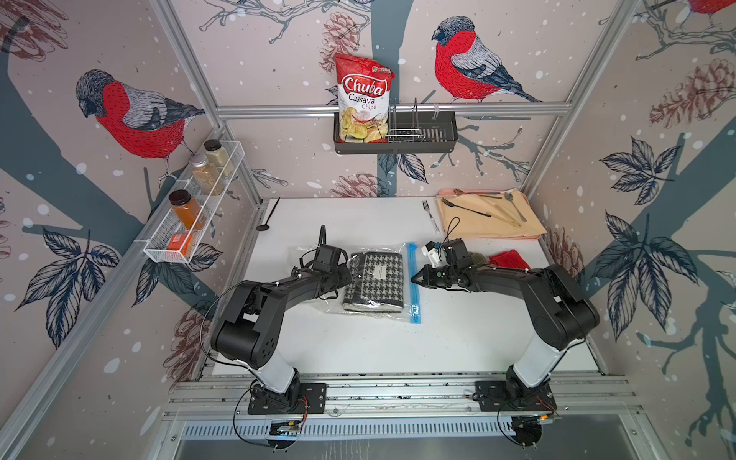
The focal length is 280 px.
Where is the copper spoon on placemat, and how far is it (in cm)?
(457, 192), 124.1 cm
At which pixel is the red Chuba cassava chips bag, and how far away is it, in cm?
(363, 84), 79.7 cm
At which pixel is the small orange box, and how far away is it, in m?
(179, 242), 0.684 m
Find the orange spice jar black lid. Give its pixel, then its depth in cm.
(188, 212), 68.0 cm
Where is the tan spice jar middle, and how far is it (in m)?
(207, 176), 0.761 m
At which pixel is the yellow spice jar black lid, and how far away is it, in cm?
(215, 154), 81.9 cm
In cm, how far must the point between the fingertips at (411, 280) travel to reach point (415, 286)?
2.5
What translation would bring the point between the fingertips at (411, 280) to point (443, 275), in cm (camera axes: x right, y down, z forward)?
8.0, -3.7, -11.2
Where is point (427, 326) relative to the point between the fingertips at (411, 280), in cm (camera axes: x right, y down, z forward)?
4.1, 13.1, -6.6
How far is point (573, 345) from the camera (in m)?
0.51
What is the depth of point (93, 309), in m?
0.54
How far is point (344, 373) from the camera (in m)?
0.81
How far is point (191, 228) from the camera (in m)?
0.68
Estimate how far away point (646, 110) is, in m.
0.69
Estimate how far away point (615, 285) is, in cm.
80.6
